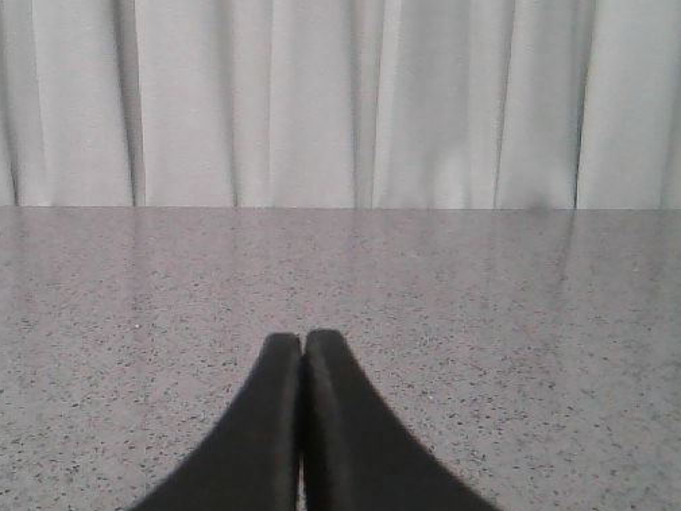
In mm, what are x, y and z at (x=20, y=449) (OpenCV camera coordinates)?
(-157, 95, 328)

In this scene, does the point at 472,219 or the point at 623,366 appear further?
the point at 472,219

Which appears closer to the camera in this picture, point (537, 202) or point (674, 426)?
point (674, 426)

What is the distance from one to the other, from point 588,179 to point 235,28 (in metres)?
0.43

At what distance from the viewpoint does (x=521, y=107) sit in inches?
29.15

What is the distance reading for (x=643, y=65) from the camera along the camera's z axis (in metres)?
0.74

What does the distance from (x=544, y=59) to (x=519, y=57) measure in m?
0.03

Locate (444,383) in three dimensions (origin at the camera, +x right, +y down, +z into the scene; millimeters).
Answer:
(61, 75, 406)

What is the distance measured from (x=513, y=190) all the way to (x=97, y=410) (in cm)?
55.3

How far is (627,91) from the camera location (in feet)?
2.44

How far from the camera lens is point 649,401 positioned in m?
0.40

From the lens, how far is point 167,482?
0.07 meters

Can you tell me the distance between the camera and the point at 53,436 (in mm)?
339

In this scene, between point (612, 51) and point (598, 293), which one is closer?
point (598, 293)

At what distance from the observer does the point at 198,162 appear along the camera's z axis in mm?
737

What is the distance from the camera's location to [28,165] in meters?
0.73

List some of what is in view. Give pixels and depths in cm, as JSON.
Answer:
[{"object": "white pleated curtain", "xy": [293, 49], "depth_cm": 69.5}]
